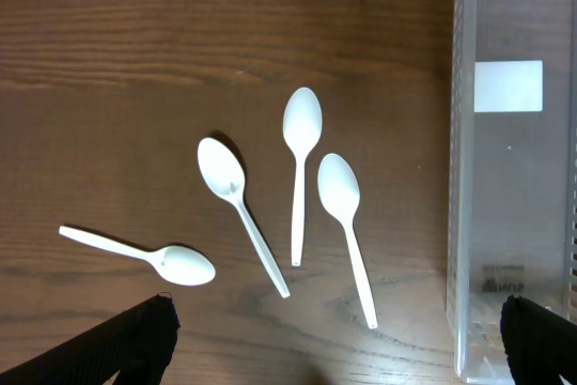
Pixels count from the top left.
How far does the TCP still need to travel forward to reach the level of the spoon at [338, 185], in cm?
22.5 centimeters in the pointing direction.
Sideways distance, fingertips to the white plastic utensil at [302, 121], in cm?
Probably 2.9 centimeters to the left.
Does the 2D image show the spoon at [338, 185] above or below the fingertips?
The spoon at [338, 185] appears above the fingertips in the 2D image.
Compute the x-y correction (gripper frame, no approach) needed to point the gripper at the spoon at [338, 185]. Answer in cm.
The gripper should go 0.3 centimeters to the right and 6.5 centimeters down.
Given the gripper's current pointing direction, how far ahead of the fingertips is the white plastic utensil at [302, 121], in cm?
24.9 centimeters forward.
